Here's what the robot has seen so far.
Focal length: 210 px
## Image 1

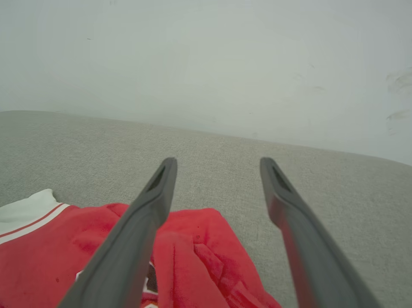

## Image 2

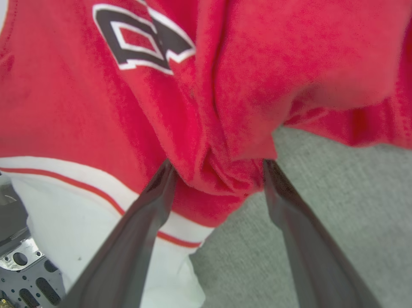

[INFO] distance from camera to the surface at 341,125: 9.5 cm
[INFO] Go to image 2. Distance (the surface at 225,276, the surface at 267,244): 3.1 cm
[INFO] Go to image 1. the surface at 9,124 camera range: 50.8 cm
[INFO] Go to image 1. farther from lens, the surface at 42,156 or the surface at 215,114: the surface at 215,114
